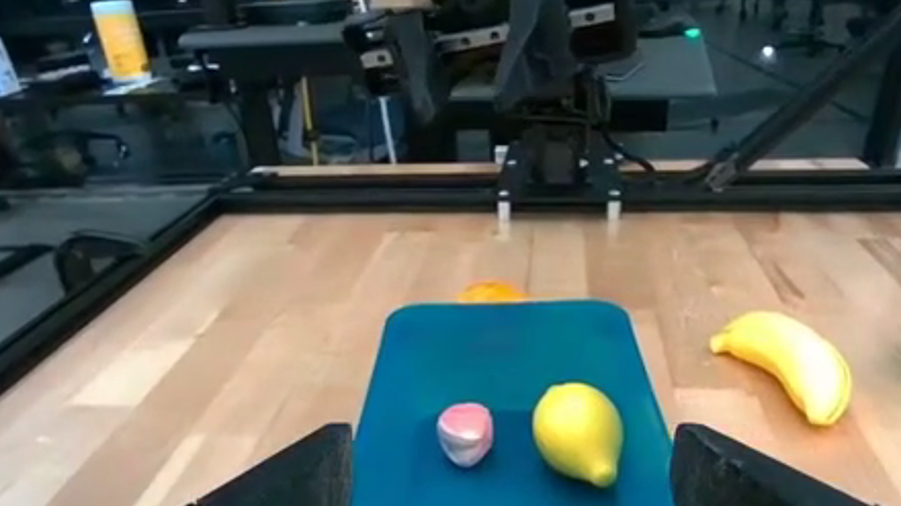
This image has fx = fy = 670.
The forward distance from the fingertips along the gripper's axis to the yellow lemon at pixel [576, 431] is 18 cm.
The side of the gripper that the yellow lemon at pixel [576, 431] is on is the right.
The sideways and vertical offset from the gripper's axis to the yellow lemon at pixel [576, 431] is 5 cm right and 9 cm down.
